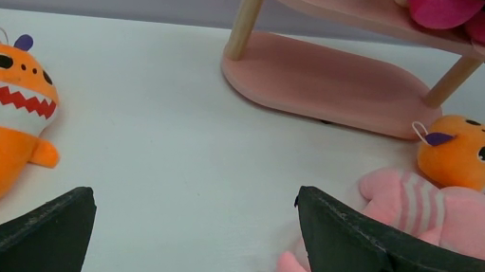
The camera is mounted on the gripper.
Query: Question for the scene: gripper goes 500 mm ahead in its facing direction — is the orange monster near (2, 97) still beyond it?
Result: No
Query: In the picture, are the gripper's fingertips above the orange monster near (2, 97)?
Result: No.
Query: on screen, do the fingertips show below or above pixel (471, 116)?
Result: The fingertips appear below pixel (471, 116) in the picture.
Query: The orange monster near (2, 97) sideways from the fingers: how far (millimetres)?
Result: Roughly 220 mm left for the orange monster near (2, 97).
